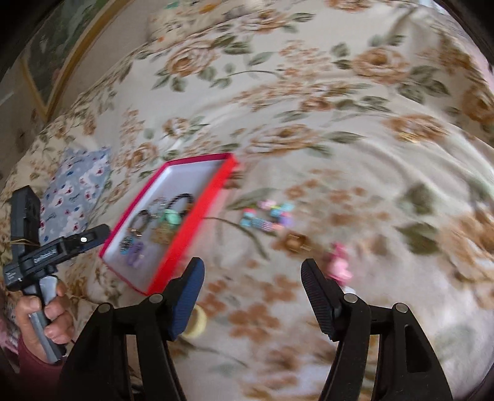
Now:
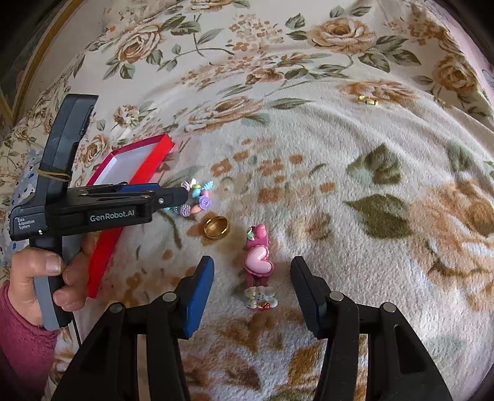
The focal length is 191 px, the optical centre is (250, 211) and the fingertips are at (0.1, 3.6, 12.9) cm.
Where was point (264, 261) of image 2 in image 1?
[345, 270]
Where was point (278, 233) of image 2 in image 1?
[351, 250]
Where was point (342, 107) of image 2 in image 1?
[388, 144]
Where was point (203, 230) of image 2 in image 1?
[285, 244]
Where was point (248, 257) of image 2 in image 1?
[330, 266]
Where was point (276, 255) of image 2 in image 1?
[350, 266]
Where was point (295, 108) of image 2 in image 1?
[352, 143]
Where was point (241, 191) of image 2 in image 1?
[315, 214]
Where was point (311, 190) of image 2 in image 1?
[370, 217]
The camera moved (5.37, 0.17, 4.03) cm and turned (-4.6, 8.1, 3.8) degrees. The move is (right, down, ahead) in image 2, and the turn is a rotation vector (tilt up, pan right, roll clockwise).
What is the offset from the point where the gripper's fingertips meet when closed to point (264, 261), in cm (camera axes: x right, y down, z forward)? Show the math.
In image 1: (345, 270)
Lens distortion: too large to triangulate
Estimated depth ≈ 12.0 cm
Right of the camera = (x − centre x) × depth ÷ focal length = (264 − 250) × 12.0 ÷ 191 = 0.9 cm
Down from the camera = (y − centre y) × depth ÷ focal length = (261 − 211) × 12.0 ÷ 191 = 3.1 cm
Offset = (right, down, depth) − fingertips = (0.9, 3.1, 12.0) − (0.1, 3.6, 12.9) = (0.8, -0.5, -0.9) cm
Between the fingers? yes
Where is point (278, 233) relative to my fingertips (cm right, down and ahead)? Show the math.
In image 1: (351, 250)
Lens distortion: too large to triangulate
Estimated depth ≈ 13.8 cm
Right of the camera = (x − centre x) × depth ÷ focal length = (278 − 250) × 13.8 ÷ 191 = 2.0 cm
Down from the camera = (y − centre y) × depth ÷ focal length = (233 − 211) × 13.8 ÷ 191 = 1.6 cm
Offset = (right, down, depth) − fingertips = (2.0, 1.6, 13.8) − (0.1, 3.6, 12.9) = (1.9, -2.0, 0.9) cm
Between the fingers? maybe
